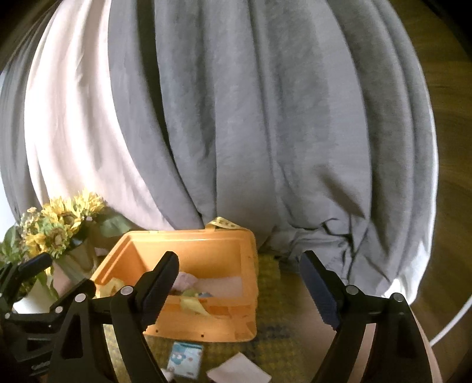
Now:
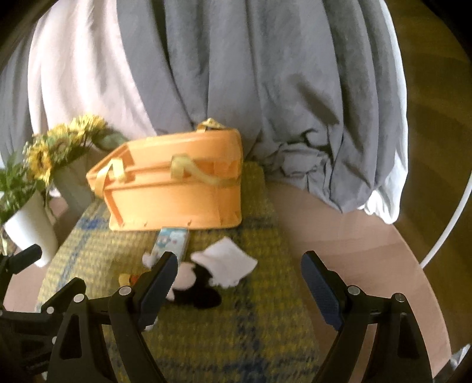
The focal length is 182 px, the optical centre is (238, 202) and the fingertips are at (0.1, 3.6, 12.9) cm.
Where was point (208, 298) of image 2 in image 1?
out of view
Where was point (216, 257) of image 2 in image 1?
[230, 374]
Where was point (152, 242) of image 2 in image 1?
[165, 351]
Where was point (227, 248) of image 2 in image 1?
[241, 364]
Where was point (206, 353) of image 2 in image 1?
out of view
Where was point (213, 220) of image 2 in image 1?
[227, 334]
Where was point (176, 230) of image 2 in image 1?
[191, 347]
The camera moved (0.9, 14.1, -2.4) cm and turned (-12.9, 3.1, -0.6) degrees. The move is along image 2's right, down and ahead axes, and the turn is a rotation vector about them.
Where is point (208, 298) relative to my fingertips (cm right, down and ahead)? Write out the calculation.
Same point in image 1: out of view, so can't triangulate
Depth ~ 19.4 cm
Right of the camera ~ -3.7 cm
Down from the camera ~ 11.5 cm
Offset = (right, down, depth) - fingertips = (-3.7, 11.5, 19.4) - (0.1, 3.6, 12.9) = (-3.8, 7.9, 6.5) cm
Between the fingers? no
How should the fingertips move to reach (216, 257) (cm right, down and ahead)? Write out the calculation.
Same point in image 1: (230, 374)
Lens distortion: too large to triangulate
Depth ~ 27.5 cm
Right of the camera ~ -3.5 cm
Down from the camera ~ 8.7 cm
Offset = (right, down, depth) - fingertips = (-3.5, 8.7, 27.5) - (0.1, 3.6, 12.9) = (-3.6, 5.1, 14.6) cm
Between the fingers? no
